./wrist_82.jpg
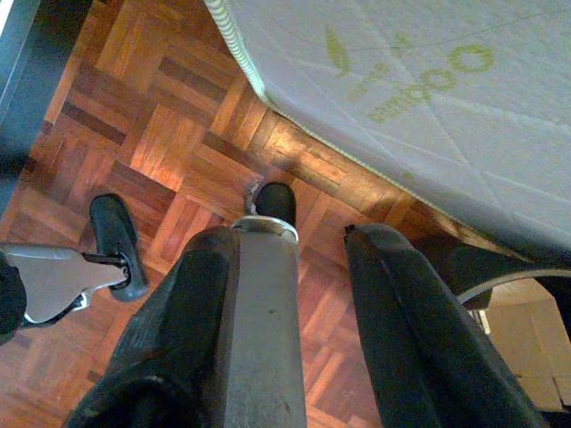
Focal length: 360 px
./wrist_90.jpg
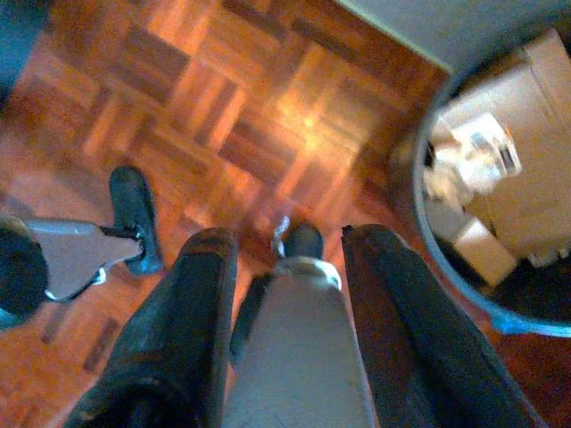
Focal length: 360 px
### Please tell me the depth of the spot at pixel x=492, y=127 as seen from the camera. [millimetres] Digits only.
393

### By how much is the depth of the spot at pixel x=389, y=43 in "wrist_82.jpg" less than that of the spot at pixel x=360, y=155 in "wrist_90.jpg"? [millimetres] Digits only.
462

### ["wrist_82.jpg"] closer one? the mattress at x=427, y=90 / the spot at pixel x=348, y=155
mattress at x=427, y=90

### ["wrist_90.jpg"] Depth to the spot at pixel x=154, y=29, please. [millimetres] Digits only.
643

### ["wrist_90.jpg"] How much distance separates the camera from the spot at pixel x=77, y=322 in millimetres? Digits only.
694

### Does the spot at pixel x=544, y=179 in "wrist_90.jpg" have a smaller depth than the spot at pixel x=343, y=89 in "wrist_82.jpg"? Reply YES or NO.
NO

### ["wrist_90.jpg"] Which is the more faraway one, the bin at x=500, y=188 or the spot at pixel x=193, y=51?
spot at pixel x=193, y=51

